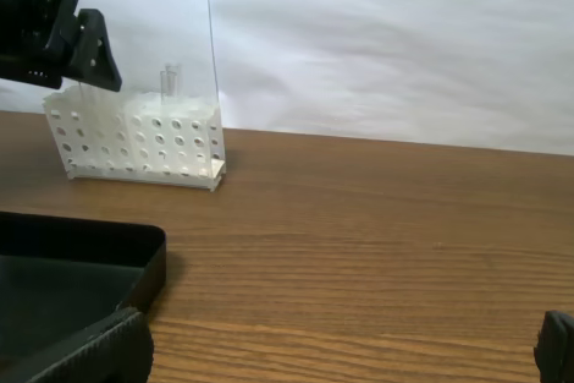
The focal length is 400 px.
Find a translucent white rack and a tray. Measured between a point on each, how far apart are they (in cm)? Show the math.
Translucent white rack: at (144, 136), depth ≈ 43.9 cm
Tray: at (49, 271), depth ≈ 34.0 cm
Difference across the image ≈ 13.8 cm
Depth difference = 43.9 - 34.0 = 9.9 cm
Distance = √(difference across the image² + depth difference²) = √(13.8² + 9.9²) = 17.0 cm
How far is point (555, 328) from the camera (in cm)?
9.1
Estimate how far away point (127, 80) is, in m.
0.60
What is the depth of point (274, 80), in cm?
59.1
